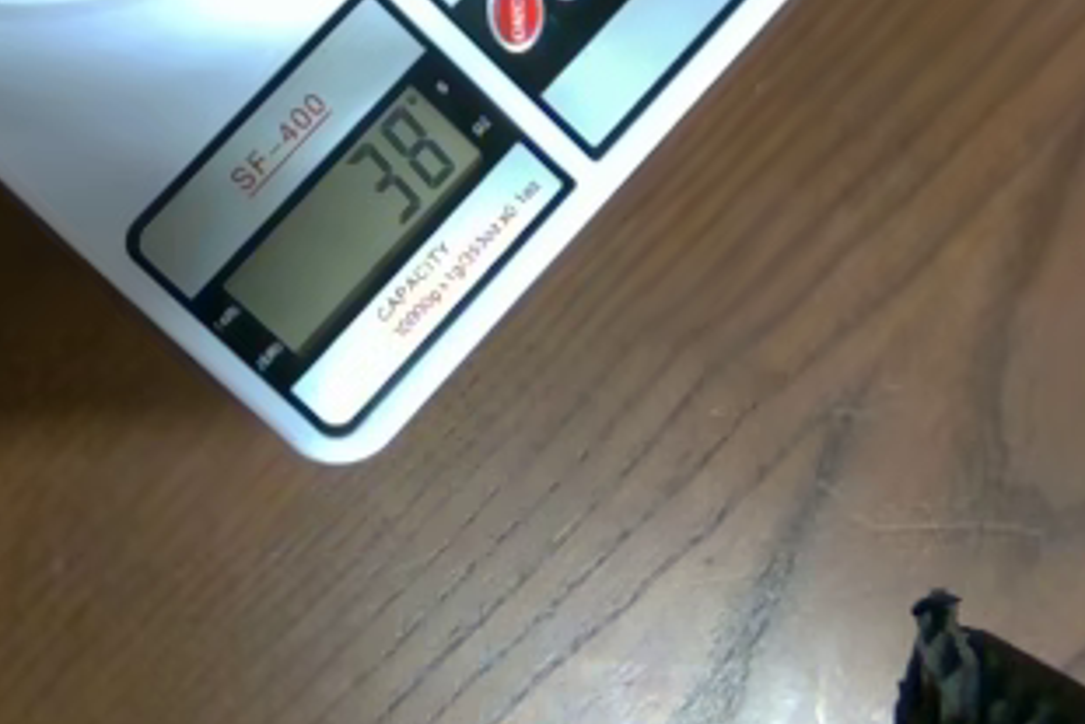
[request] Give your best guess for how wide the display at [404, 169] is. I need it in millimetres. Answer in JSON.
[reply] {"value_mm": 19}
[request] Quick question, how long is the display at [404, 169]? I need it in millimetres. Answer in JSON.
[reply] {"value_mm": 51}
[request] depth from camera for the scale at [316, 92]
I need it in millimetres. Answer in JSON.
[reply] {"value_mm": 212}
